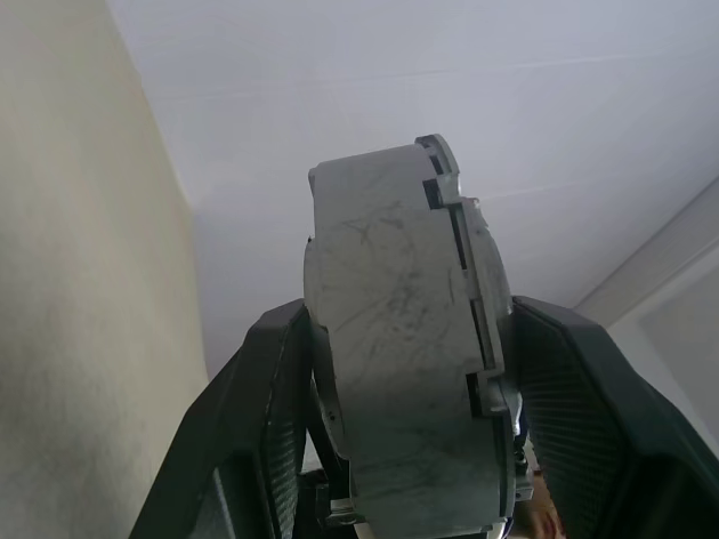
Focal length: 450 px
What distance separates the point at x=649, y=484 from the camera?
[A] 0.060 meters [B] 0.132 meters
A
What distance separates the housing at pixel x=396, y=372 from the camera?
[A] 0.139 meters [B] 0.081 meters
B
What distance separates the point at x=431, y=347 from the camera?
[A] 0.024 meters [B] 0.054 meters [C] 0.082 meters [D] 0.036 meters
C
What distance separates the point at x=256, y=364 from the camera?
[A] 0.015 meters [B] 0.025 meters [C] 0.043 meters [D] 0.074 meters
D
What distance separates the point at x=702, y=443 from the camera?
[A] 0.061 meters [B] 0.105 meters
A
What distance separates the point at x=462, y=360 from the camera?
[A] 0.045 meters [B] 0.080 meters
B
